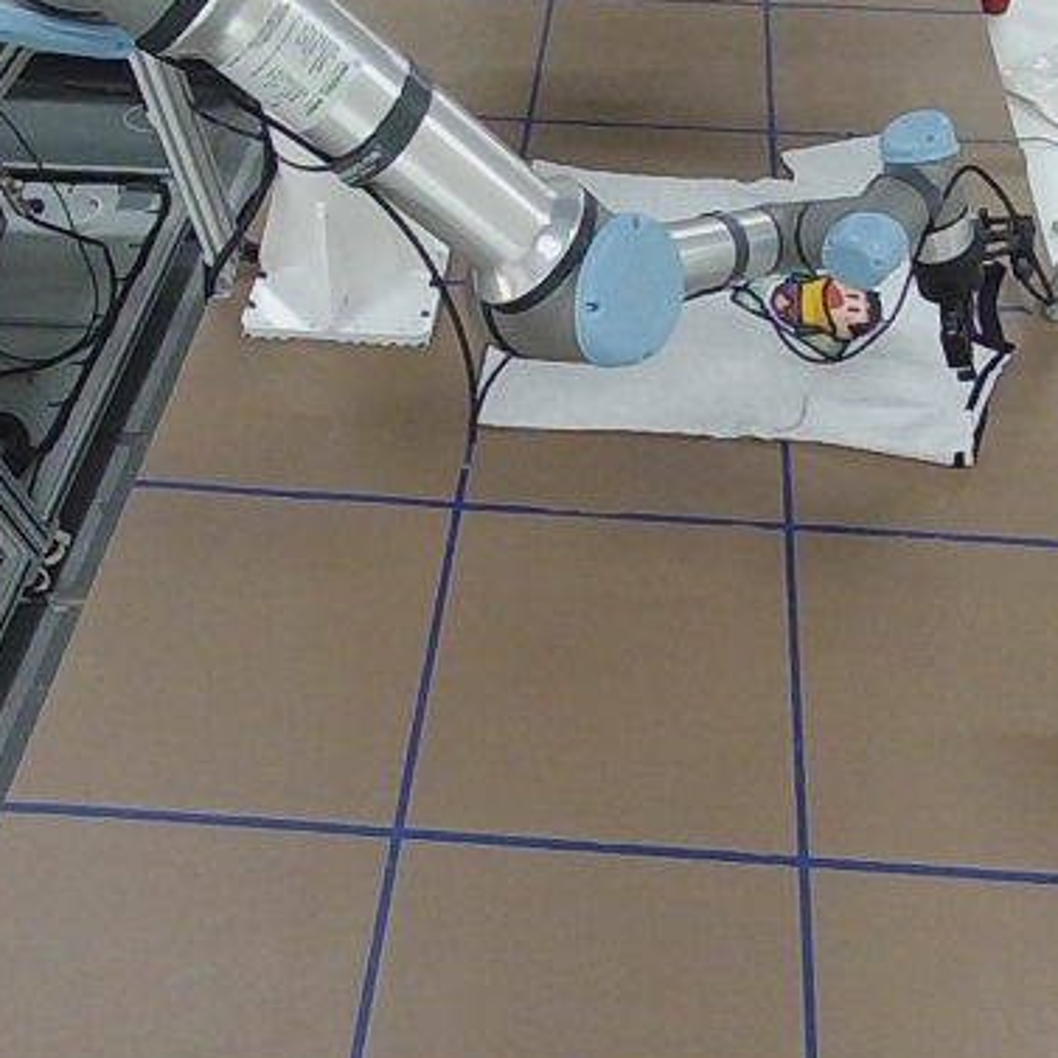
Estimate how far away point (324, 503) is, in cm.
125.8
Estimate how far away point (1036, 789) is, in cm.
105.2
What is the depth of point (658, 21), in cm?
188.4
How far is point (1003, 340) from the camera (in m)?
1.411
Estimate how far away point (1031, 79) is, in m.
1.954
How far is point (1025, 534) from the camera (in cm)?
123.2
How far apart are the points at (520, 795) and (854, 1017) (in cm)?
37.0
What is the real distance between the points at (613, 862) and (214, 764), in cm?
42.0
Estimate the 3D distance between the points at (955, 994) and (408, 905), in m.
0.509
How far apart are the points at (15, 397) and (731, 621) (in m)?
1.909
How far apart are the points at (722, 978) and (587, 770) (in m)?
0.236
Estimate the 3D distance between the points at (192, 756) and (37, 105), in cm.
299.6
